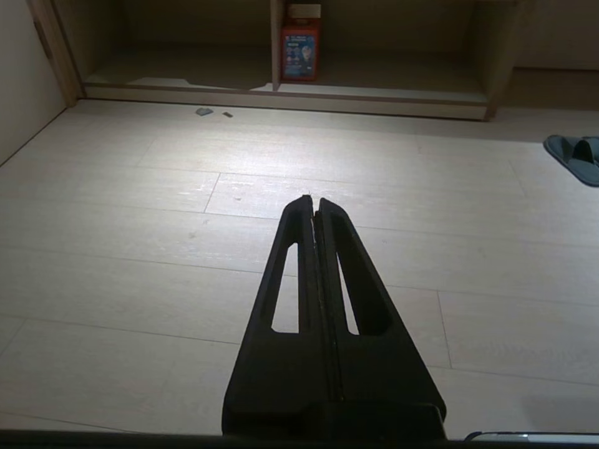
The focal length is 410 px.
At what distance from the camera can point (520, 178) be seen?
51.18 inches

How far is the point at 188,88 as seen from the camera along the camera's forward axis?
5.140ft

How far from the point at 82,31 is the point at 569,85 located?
203.7 centimetres

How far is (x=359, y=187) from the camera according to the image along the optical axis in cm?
124.5

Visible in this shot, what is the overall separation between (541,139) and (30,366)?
5.455 feet

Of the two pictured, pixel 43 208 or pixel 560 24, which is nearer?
pixel 43 208

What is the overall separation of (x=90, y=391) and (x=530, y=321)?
3.030ft

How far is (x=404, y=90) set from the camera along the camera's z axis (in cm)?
157.7

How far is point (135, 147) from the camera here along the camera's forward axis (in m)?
1.38

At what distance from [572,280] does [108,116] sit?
1.59 meters

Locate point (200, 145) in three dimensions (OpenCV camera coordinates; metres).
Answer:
(-0.344, -0.276, 1.397)

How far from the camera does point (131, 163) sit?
1311 mm

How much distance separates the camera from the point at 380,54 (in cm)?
183.1

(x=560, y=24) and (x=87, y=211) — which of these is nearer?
(x=87, y=211)

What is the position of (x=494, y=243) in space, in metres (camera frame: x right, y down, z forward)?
(0.506, 0.049, 1.082)

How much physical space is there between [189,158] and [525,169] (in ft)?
3.58

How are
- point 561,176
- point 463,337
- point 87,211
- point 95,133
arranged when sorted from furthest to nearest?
1. point 95,133
2. point 561,176
3. point 87,211
4. point 463,337

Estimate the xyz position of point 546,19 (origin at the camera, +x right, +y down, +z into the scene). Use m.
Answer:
(1.052, -0.875, 1.785)

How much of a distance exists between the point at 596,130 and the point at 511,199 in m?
0.61

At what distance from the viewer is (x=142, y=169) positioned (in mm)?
1283

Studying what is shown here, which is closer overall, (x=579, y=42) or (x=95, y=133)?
(x=95, y=133)

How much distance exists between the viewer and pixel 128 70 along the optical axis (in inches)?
65.77

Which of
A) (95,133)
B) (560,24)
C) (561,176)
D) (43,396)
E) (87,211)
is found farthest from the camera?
(560,24)
